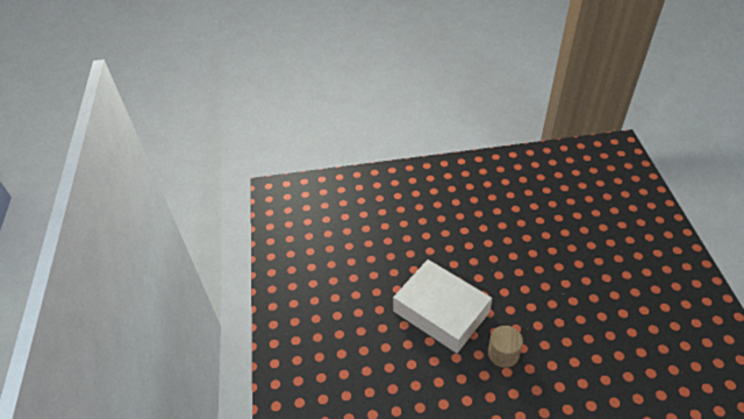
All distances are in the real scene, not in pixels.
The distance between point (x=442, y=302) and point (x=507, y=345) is 13.9 cm.
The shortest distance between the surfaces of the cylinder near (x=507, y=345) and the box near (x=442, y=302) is 3.8 cm.
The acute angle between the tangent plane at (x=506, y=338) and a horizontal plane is 0°.
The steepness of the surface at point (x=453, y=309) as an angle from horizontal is 0°.
